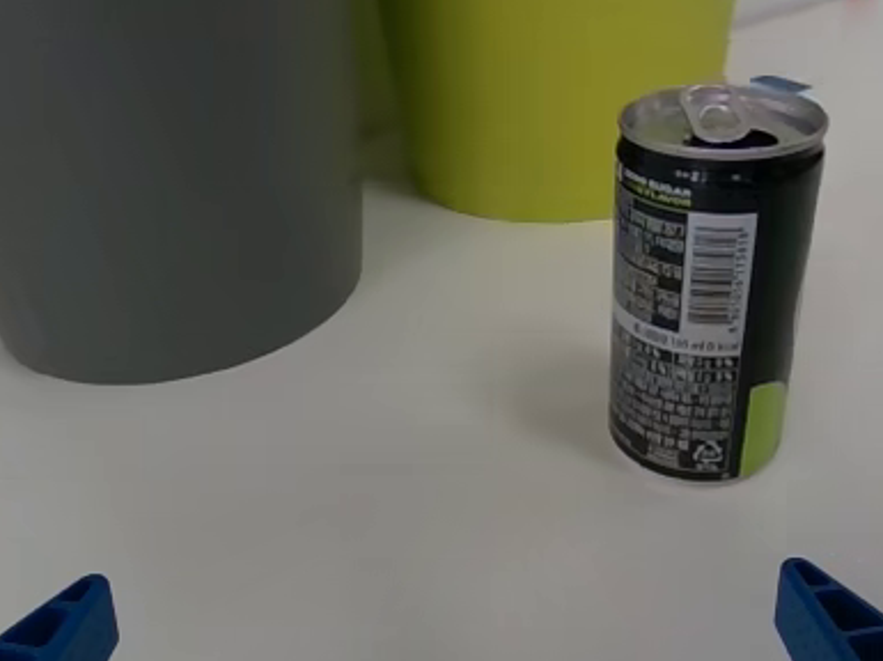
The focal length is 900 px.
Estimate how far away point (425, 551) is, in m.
0.249
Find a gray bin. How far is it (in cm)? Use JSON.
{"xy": [129, 53], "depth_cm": 26.8}
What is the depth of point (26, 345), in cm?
34.4
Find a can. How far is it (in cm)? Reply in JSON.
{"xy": [714, 212], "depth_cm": 21.6}
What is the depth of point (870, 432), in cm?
27.8
